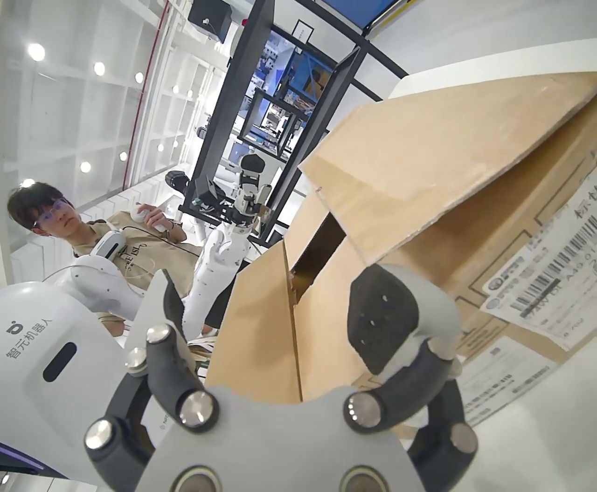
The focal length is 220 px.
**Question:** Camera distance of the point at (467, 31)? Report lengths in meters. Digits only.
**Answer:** 1.265

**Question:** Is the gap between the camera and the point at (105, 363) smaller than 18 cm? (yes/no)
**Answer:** No

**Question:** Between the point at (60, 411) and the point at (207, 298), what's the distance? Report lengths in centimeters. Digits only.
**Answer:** 36.6

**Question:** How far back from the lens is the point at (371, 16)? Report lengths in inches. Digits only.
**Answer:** 119.2

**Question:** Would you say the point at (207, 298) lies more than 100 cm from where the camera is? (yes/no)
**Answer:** No

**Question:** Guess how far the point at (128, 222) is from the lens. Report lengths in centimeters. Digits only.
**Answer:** 102.1

